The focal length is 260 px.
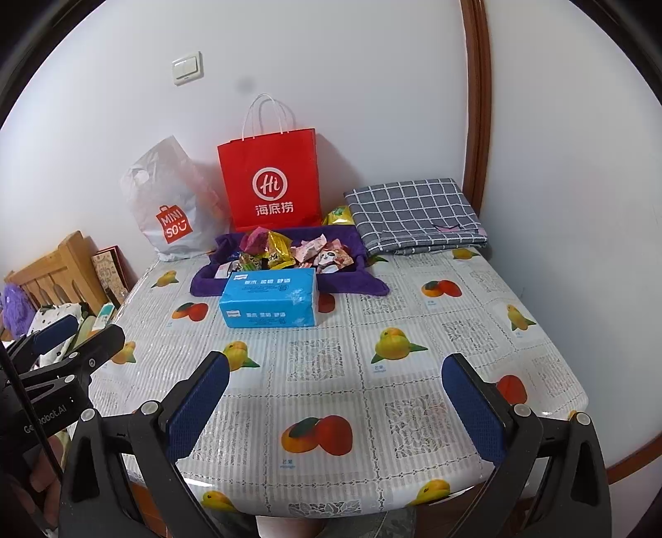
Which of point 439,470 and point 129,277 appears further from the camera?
point 129,277

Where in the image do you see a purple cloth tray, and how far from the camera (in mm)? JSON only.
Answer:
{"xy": [207, 284], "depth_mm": 464}

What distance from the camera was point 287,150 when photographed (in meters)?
0.511

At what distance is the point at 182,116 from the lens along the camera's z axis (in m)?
0.494

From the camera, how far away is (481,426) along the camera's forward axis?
6.8 centimetres

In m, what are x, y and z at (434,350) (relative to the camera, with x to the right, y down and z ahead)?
(0.144, 0.102, 0.347)

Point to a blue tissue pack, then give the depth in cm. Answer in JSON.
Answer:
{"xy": [270, 297], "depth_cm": 37.8}

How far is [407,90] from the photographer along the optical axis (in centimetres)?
52.3

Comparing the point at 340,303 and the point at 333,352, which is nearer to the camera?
the point at 333,352

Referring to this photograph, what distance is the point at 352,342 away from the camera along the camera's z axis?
376mm

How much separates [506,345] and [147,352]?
612 millimetres

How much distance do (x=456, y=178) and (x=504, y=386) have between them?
64.1cm

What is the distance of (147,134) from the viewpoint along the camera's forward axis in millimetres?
497

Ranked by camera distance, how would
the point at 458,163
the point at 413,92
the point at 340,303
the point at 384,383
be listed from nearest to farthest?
the point at 384,383 → the point at 340,303 → the point at 413,92 → the point at 458,163

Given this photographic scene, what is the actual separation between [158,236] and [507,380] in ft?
2.666

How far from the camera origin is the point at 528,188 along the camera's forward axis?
46.0cm

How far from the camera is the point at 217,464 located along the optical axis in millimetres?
219

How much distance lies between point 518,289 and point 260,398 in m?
0.660

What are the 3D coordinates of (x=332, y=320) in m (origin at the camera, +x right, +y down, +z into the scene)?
(-0.007, 0.064, 0.414)
